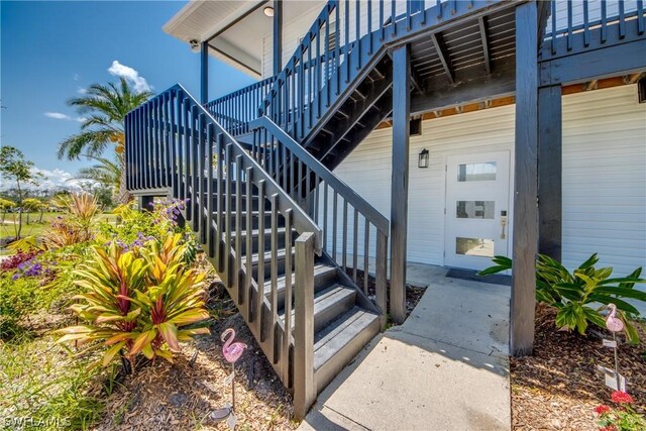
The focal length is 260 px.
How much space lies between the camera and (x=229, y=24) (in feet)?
21.0

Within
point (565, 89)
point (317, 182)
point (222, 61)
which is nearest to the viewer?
point (317, 182)

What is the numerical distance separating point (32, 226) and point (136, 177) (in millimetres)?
5455

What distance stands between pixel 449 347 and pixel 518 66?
232 centimetres

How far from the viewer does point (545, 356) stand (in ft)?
6.56

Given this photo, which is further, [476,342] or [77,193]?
[77,193]

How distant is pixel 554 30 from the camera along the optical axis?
2.85m

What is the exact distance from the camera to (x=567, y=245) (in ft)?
12.4

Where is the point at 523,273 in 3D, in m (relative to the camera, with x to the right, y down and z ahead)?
(1.55, 0.45, 2.03)

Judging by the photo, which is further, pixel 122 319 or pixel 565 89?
pixel 565 89

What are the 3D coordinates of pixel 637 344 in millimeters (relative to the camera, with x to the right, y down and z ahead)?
(2425, 996, 2020)

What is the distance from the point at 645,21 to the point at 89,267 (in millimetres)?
5161

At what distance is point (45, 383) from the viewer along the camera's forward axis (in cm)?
166

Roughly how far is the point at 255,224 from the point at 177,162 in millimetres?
1064

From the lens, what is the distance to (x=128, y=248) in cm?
214

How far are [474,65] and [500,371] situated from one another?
3364 mm

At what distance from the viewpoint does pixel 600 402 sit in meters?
1.54

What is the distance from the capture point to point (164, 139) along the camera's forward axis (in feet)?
10.0

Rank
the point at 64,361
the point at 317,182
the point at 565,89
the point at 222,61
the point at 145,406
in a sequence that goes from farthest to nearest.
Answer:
the point at 222,61, the point at 565,89, the point at 317,182, the point at 64,361, the point at 145,406

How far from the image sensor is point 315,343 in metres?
1.86

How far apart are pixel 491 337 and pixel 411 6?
317 centimetres

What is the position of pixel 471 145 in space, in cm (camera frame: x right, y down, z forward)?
(255, -119, 449)

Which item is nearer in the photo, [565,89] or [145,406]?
[145,406]
